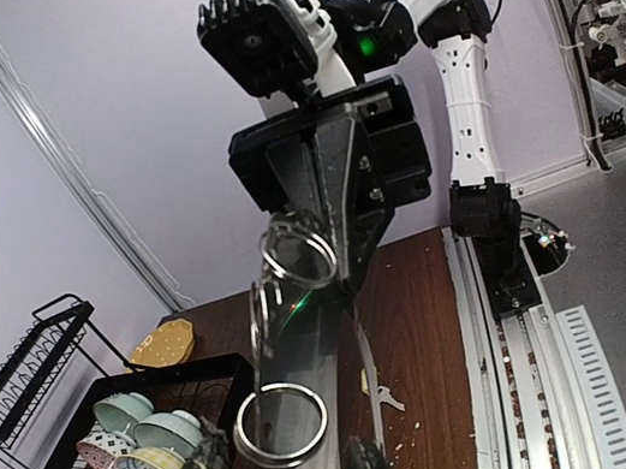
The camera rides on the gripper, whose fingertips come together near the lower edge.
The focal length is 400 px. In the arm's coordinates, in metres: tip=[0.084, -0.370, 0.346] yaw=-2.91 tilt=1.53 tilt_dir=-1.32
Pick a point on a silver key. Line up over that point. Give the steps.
Silver key: pixel (383, 392)
Spot straight below the gripper: (286, 454)
Gap right in the picture: about -0.039 m (measured in the arm's xy plane; from this camera angle, the point appears right of the landing spot)
Gap up in the picture: about 0.287 m
Picture right, in the arm's axes = (cos(yaw), sin(yaw)) = (cos(-2.91), sin(-2.91)) = (-0.973, -0.230)
Picture up, in the arm's axes = (-sin(yaw), cos(yaw)) = (0.230, -0.973)
Move = gap right * picture right + gap up * picture up = -0.039 * (-0.973, -0.230) + 0.287 * (0.230, -0.973) = (0.104, -0.270) m
New position = tip + move = (0.084, -0.370) + (0.104, -0.270) = (0.188, -0.640) m
Distance to move = sqrt(0.104^2 + (-0.270)^2) = 0.289 m
Lined up already (within 0.02 m)? 0.289 >= 0.02, so no
